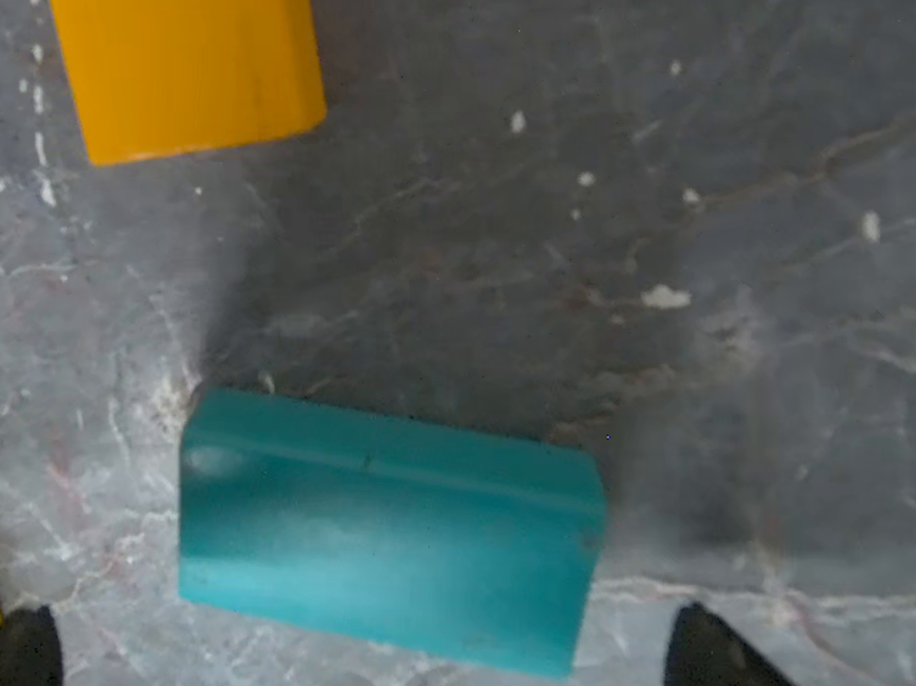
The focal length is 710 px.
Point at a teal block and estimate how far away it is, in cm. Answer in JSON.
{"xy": [381, 528], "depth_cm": 10.1}
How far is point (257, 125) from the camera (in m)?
0.09
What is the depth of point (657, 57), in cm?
9.1
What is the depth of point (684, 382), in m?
0.10
